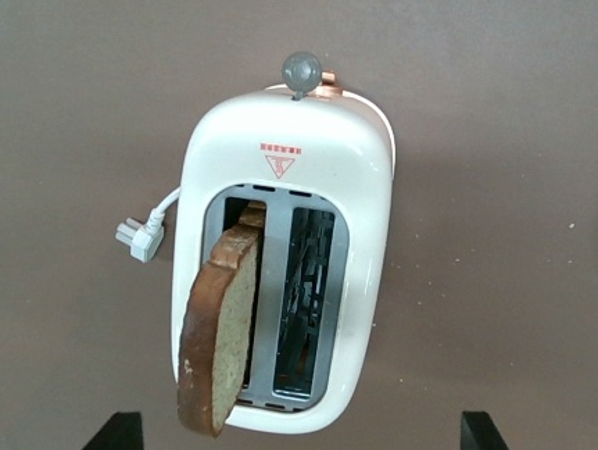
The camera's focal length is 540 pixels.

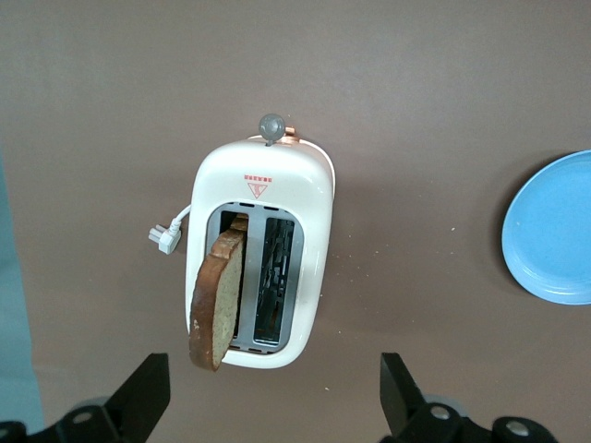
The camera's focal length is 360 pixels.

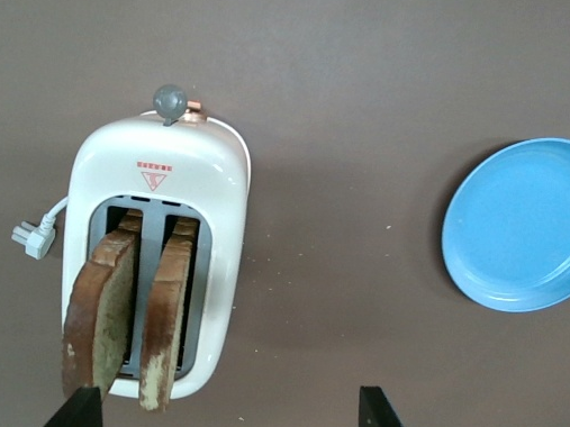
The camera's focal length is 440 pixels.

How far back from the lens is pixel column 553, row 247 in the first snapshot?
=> 46.4 centimeters
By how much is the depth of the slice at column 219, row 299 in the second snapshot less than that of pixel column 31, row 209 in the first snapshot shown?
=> 24.9 centimeters
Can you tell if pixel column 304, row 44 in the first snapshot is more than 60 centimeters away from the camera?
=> no
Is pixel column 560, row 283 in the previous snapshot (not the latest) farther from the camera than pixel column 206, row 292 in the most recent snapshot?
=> yes
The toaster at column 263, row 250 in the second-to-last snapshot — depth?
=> 33.1 centimeters
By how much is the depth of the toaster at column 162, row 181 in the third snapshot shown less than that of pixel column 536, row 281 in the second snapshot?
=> 17.1 centimeters
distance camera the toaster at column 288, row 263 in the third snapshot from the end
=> 33.6 centimeters
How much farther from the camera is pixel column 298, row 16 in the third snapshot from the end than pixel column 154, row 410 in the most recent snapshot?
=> 17.1 centimeters
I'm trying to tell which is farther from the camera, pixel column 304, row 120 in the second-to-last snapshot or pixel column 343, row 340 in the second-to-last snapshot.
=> pixel column 343, row 340 in the second-to-last snapshot
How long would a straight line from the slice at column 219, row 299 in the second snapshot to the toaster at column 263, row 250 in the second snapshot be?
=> 7.0 centimeters
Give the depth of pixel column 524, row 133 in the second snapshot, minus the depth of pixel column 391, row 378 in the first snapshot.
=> -8.8 centimeters
